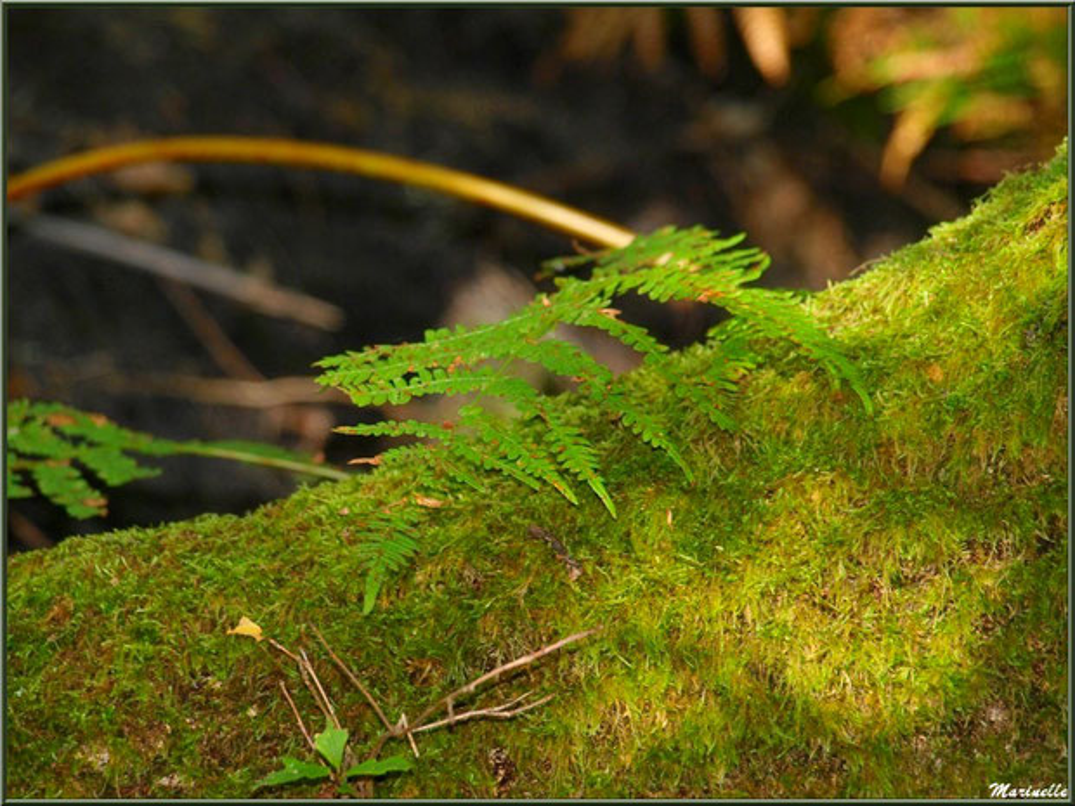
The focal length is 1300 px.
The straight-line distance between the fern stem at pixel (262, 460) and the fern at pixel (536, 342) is 268 mm.
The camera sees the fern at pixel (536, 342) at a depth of 541 mm.
